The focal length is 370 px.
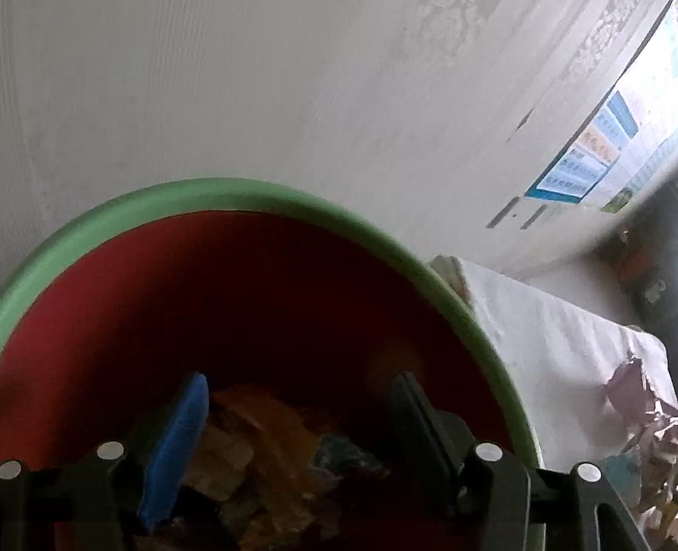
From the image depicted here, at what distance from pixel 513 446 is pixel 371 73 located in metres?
0.27

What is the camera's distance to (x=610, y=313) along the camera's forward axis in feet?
5.07

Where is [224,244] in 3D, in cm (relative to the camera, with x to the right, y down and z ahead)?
(-5.1, -1.4, 15.7)

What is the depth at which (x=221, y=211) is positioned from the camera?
149 mm

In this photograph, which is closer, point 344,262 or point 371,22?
point 344,262

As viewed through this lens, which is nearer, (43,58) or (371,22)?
(43,58)

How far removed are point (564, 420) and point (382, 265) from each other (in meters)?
0.18

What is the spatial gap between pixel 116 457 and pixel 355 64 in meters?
0.27

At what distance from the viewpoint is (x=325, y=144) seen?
0.985ft

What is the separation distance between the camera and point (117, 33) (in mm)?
143

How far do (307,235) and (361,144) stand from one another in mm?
187

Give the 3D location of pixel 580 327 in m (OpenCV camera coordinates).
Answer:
(0.237, 0.048, 0.301)

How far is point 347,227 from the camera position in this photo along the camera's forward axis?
6.63 inches

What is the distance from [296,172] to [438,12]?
0.19m

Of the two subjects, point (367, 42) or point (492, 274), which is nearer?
point (367, 42)

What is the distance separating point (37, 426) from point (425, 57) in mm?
351

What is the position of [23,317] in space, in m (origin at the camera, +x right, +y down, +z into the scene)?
(-0.104, 0.013, 0.088)

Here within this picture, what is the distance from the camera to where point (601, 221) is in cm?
119.4

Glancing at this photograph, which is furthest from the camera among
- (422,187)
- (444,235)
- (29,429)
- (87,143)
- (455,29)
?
(444,235)

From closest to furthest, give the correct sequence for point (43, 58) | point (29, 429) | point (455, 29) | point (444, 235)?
point (29, 429) → point (43, 58) → point (455, 29) → point (444, 235)

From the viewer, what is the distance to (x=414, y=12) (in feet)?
0.71

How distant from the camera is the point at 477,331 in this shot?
6.61 inches

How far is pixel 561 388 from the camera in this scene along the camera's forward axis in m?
0.23
